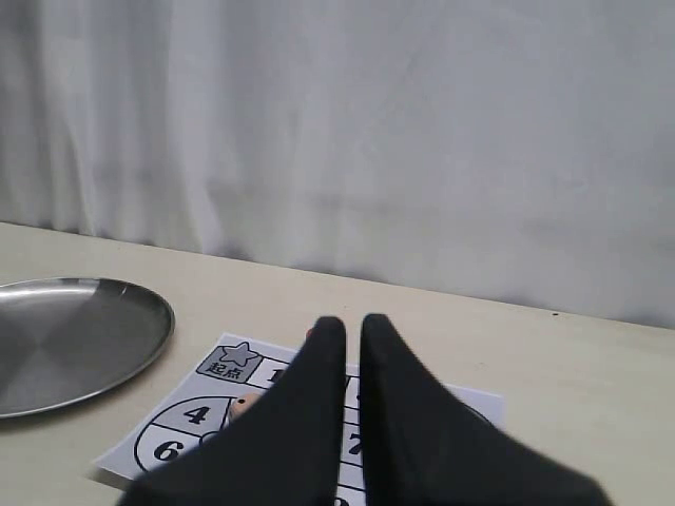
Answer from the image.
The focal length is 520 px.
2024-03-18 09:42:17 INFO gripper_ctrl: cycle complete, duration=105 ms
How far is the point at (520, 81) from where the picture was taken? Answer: Approximately 61.4 centimetres.
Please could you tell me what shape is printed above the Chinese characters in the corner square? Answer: A star
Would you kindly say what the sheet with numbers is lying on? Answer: The sheet with numbers is lying on a light-coloured table.
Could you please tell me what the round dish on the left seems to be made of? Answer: Shiny metal
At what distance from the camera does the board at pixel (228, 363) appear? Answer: Approximately 52.4 centimetres.
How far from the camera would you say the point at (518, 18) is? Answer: Approximately 59.2 centimetres.
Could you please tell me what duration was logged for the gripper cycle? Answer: The logged duration was 105 ms.
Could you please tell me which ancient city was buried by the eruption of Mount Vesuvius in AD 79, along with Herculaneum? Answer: Pompeii was buried by that eruption.
